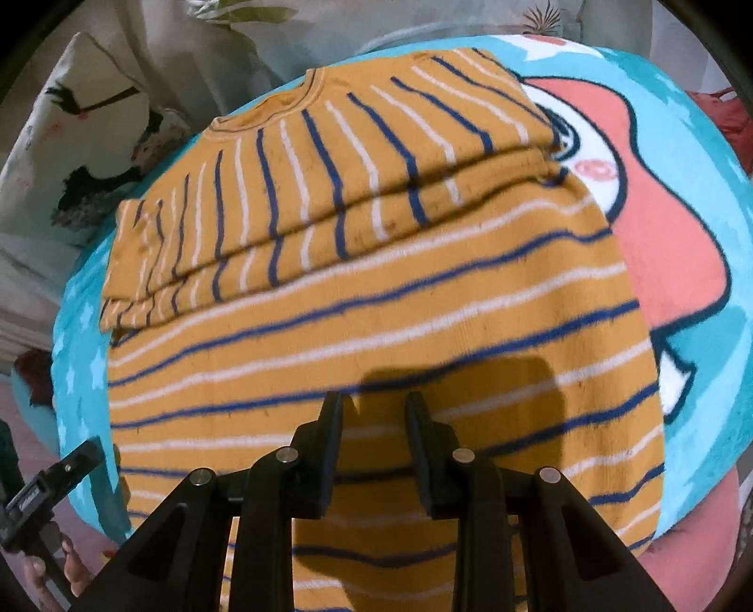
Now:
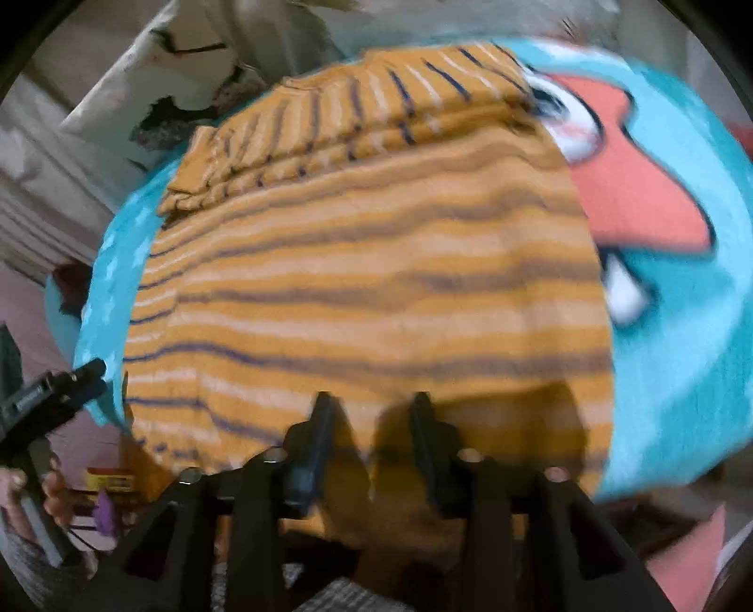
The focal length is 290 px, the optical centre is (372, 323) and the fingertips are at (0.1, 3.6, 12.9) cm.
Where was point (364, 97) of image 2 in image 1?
[331, 143]
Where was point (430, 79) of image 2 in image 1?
[418, 110]
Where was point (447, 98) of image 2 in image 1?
[458, 144]
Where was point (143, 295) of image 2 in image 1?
[120, 439]
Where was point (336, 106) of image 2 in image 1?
[293, 160]
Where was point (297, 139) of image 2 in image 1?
[249, 219]
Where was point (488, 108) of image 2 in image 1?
[514, 155]
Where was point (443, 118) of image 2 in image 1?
[459, 178]
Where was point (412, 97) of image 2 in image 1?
[404, 142]
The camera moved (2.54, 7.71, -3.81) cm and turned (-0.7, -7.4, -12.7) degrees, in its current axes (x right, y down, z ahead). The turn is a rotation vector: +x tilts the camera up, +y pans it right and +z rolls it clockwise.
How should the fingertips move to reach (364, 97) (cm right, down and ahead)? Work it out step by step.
Same point in image 1: (331, 143)
Lens distortion: large, but it mostly cancels out here
Without the rotation = (331, 143) rotated by (0.7, 7.4, 12.7) degrees = (409, 138)
Disparity in x = 409 − 364 = 45 px
Pixels from centre = 409 − 372 = 37 px
Depth = (focal length × move right − pixels from centre × move ahead) ÷ disparity = (290 × 2.54 − 37 × (-3.81)) ÷ 45 = (736.6 − (-140.97)) ÷ 45 = 877.57 ÷ 45 = 19.5 cm
Right of the camera ≈ -0.6 cm
Down from the camera ≈ -19.6 cm
From the fingertips = (right, down, depth) − fingertips = (-0.6, -19.6, 19.5) − (0.1, 3.6, 12.9) = (-0.7, -23.2, 6.6) cm
If I closed now, would that point be between the fingertips? no
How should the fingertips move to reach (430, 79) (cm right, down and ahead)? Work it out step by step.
Same point in image 1: (418, 110)
Lens distortion: large, but it mostly cancels out here
Without the rotation = (418, 110) rotated by (0.7, 7.4, 12.7) degrees = (507, 116)
Disparity in x = 507 − 430 = 77 px
Pixels from centre = 507 − 372 = 135 px
Depth = (focal length × move right − pixels from centre × move ahead) ÷ disparity = (290 × 2.54 − 135 × (-3.81)) ÷ 77 = (736.6 − (-514.35)) ÷ 77 = 1250.95 ÷ 77 = 16.2 cm
Right of the camera ≈ 4.5 cm
Down from the camera ≈ -19.0 cm
From the fingertips = (right, down, depth) − fingertips = (4.5, -19.0, 16.2) − (0.1, 3.6, 12.9) = (4.4, -22.6, 3.3) cm
If I closed now, would that point be between the fingertips? no
